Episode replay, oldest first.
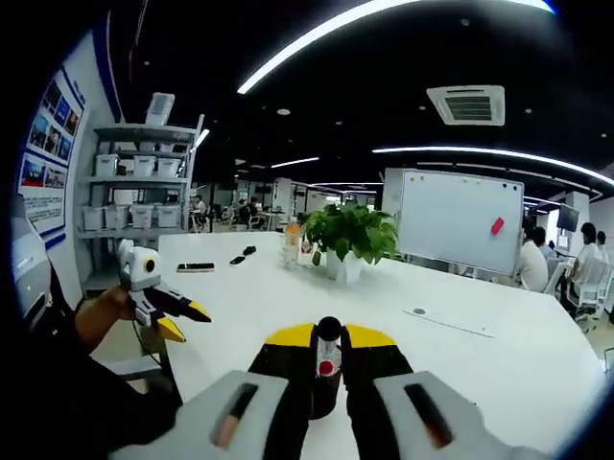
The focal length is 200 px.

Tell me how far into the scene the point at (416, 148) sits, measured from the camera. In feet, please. 12.0
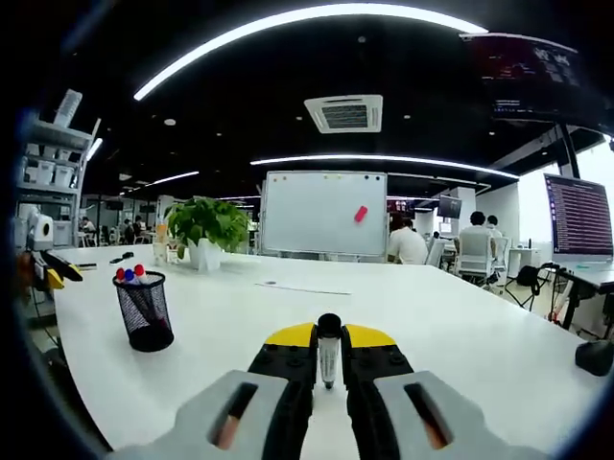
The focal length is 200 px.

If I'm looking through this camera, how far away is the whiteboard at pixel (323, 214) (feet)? 4.7
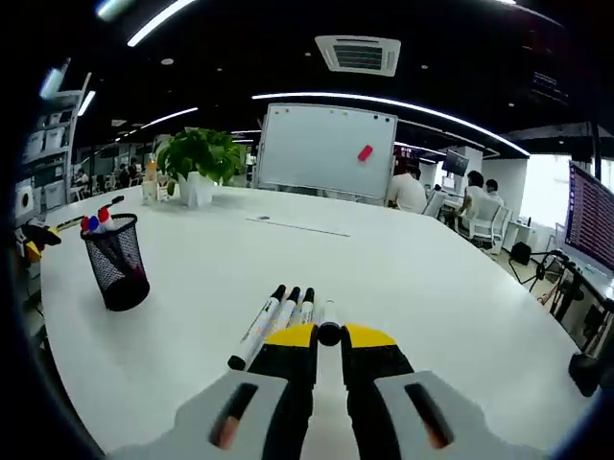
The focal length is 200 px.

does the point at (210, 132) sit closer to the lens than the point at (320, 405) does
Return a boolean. False
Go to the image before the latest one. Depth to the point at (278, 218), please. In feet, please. 4.9
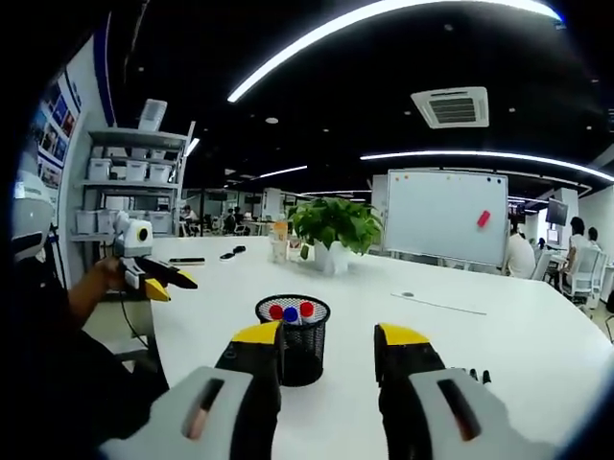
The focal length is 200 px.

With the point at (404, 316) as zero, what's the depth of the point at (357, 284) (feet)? 0.8
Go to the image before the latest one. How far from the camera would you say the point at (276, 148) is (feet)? 4.3
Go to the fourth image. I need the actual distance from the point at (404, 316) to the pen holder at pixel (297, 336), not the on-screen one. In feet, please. 1.0
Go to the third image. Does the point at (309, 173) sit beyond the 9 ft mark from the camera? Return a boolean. False
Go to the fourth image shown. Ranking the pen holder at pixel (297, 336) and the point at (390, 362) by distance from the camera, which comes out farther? pen holder at pixel (297, 336)
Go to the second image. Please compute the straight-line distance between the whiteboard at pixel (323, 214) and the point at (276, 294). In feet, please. 3.2
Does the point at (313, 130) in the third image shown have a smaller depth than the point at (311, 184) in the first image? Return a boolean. True
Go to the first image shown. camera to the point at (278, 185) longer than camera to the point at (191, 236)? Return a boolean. True
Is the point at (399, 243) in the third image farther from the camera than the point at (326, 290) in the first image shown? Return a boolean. False
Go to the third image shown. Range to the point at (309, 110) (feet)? 3.9
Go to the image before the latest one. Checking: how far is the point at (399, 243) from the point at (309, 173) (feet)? 3.2
